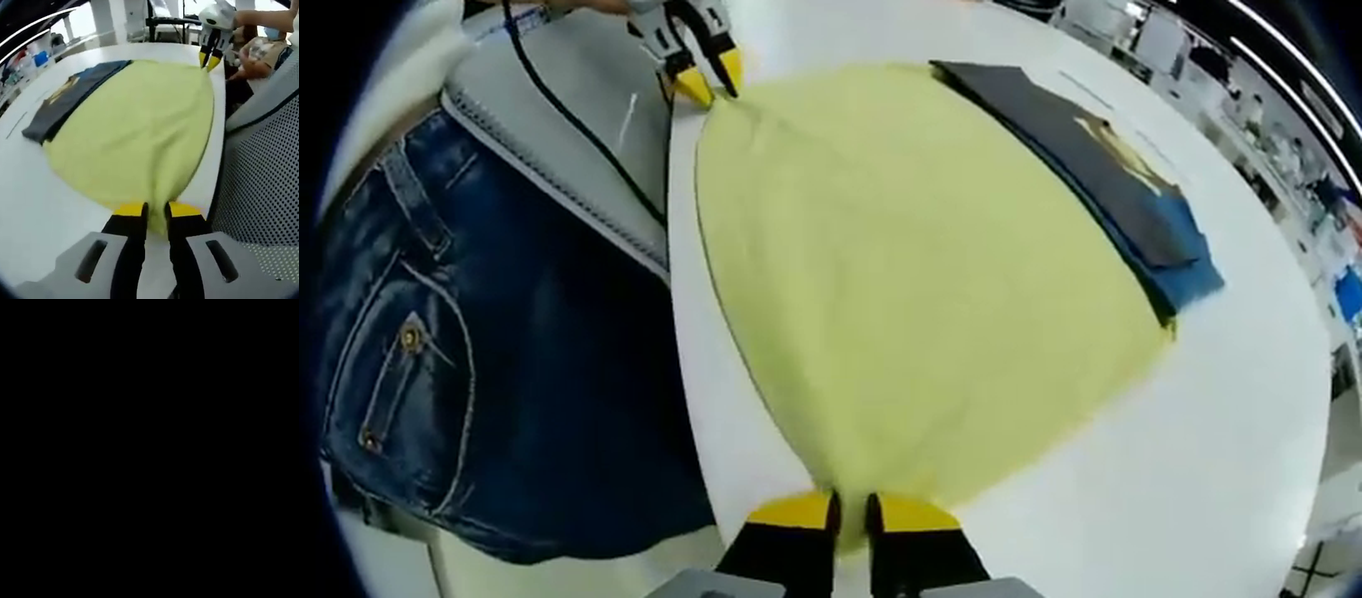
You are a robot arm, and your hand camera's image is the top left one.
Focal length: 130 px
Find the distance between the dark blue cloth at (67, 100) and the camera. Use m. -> 0.253 m.
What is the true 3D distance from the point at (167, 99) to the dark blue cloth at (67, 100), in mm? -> 234 mm.
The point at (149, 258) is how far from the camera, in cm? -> 9.2 cm.
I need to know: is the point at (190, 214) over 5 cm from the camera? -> Yes.
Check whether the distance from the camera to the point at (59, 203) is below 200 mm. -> Yes.
